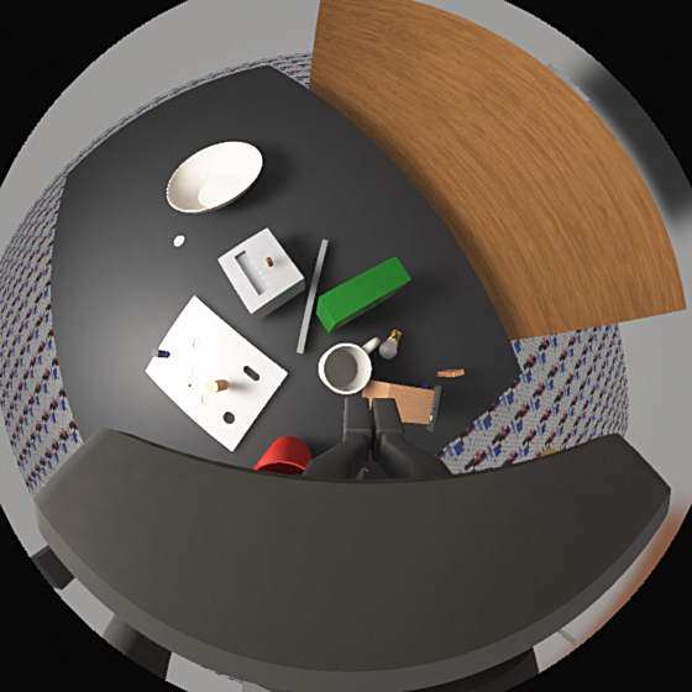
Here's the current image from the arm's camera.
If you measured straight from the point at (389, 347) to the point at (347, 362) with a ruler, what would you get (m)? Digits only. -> 0.073
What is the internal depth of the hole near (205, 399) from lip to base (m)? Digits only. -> 0.005
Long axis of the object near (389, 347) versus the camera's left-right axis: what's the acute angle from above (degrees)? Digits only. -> 59
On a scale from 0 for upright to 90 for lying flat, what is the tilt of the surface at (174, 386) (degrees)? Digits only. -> 90
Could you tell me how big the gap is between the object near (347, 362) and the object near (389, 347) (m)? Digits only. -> 0.017
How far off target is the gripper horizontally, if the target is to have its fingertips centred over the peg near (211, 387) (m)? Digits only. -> 0.164
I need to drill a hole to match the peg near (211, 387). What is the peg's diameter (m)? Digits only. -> 0.019
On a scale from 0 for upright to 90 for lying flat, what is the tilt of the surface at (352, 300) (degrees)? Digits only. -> 90
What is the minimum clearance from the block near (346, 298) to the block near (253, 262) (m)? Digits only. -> 0.045
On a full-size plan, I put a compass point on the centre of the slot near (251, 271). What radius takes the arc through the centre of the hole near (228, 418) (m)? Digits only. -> 0.231
